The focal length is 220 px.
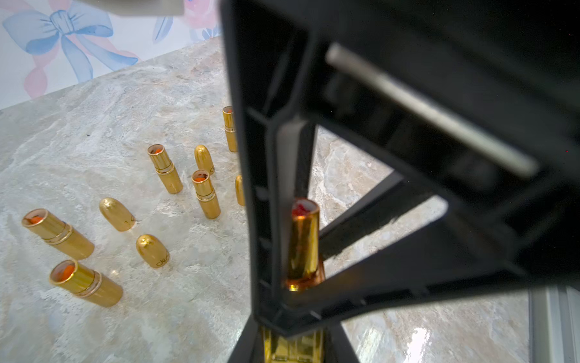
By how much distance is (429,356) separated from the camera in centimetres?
18.0

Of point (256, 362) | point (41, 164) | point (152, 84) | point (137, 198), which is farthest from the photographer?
point (152, 84)

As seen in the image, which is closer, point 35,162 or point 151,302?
point 151,302

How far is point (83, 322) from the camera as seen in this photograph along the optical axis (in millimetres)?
184

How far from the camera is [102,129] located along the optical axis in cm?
33.4

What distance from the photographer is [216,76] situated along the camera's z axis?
0.451 metres

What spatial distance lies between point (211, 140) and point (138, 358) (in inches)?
9.82

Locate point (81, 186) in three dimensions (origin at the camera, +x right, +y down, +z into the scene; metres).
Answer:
(-0.255, 0.006, 0.269)

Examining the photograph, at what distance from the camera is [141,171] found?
11.34 inches

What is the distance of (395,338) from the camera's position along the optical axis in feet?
0.613

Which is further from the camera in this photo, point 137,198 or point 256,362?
point 137,198

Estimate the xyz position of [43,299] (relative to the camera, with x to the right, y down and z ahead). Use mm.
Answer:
(-218, 98, 192)

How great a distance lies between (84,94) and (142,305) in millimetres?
381

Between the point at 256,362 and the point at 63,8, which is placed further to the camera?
the point at 63,8

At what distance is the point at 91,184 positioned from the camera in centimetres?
27.2

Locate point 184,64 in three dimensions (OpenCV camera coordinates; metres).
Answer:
(-0.226, -0.234, 0.472)

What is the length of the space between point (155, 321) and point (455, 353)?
261 mm

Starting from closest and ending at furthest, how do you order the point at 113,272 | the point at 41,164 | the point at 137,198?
the point at 113,272 → the point at 137,198 → the point at 41,164

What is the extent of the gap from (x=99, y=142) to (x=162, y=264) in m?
0.220

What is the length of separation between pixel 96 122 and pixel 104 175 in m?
0.118

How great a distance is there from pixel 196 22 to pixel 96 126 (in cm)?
35.8

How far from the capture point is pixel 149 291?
20.1 cm

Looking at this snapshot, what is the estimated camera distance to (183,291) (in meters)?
0.203
